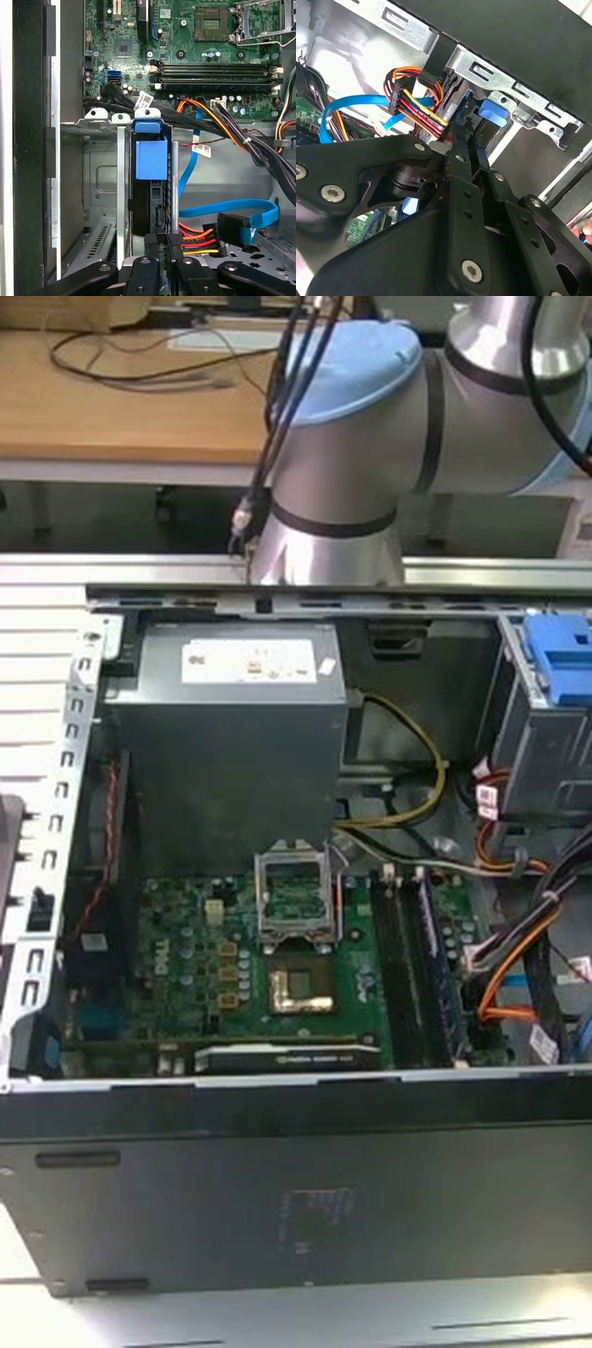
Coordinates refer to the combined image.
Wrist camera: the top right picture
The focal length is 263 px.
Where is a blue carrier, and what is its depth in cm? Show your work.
Position in the image: (491, 112)
Edge pixels: (481, 106), (506, 119)
Apparent size = sqrt((506 - 481)^2 + (119 - 106)^2) = 28 px
Physical size ≈ 1.7 cm
Distance from the camera = focal length * physical size / apparent size = 263 * 1.7 / 28 = 16.0 cm
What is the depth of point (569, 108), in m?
0.14
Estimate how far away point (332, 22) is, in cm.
27.0
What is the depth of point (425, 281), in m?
0.06
